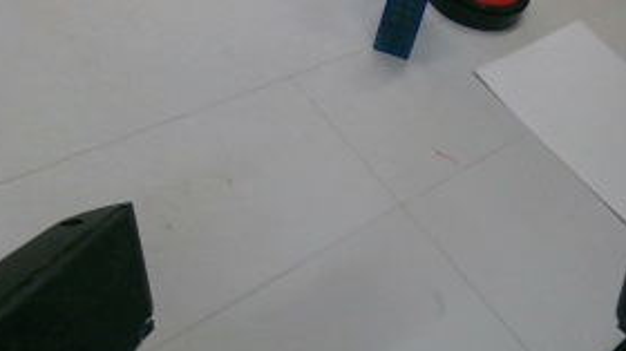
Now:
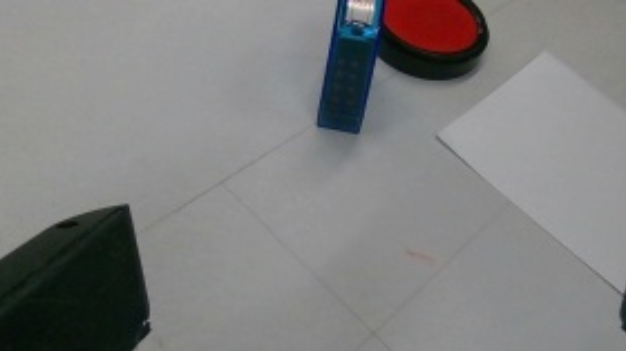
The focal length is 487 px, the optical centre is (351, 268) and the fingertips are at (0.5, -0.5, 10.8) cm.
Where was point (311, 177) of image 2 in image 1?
[365, 85]
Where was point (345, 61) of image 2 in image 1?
[403, 1]
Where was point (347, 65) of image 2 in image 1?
[405, 4]
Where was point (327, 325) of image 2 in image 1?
[364, 192]
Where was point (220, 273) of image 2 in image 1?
[282, 141]
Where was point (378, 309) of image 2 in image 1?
[408, 188]
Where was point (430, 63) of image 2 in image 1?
[476, 12]
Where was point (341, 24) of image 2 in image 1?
out of view
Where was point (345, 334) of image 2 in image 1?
[378, 200]
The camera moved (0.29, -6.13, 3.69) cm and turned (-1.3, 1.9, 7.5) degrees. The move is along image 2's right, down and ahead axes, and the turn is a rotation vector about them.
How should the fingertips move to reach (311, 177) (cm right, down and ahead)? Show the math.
Same point in image 1: (365, 85)
Lens distortion: small
Corrected for the turn = (365, 85) rotated by (1.3, -1.9, -7.5) degrees = (324, 73)
Parallax in y = 73 - 177 = -104 px
Pixels from centre = 73 - 268 = -195 px
Depth = (focal length * move down - pixels from centre * move ahead) / parallax = (487 * (-6.13) - (-195) * 3.69) / (-104) = (-2985.31 - (-719.55)) / (-104) = -2265.76 / (-104) = 21.8 cm
Right of the camera = (x - centre x) * depth / focal length = (311 - 351) * 21.8 / 487 = -1.8 cm
Down from the camera = (y - centre y) * depth / focal length = (177 - 268) * 21.8 / 487 = -4.1 cm
Offset = (right, down, depth) - fingertips = (-1.8, -4.1, 21.8) - (0.5, -0.5, 10.8) = (-2.3, -3.6, 11.0) cm
Between the fingers? no
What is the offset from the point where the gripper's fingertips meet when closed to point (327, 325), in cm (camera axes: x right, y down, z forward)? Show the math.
Same point in image 1: (364, 192)
Lens distortion: small
Corrected for the turn = (364, 192) rotated by (1.3, -1.9, -7.5) degrees = (337, 181)
Parallax in y = 181 - 325 = -144 px
Pixels from centre = 181 - 268 = -87 px
Depth = (focal length * move down - pixels from centre * move ahead) / parallax = (487 * (-6.13) - (-87) * 3.69) / (-144) = (-2985.31 - (-321.03)) / (-144) = -2664.28 / (-144) = 18.5 cm
Right of the camera = (x - centre x) * depth / focal length = (327 - 351) * 18.5 / 487 = -0.9 cm
Down from the camera = (y - centre y) * depth / focal length = (325 - 268) * 18.5 / 487 = 2.2 cm
Offset = (right, down, depth) - fingertips = (-0.9, 2.2, 18.5) - (0.5, -0.5, 10.8) = (-1.4, 2.7, 7.7) cm
Between the fingers? no
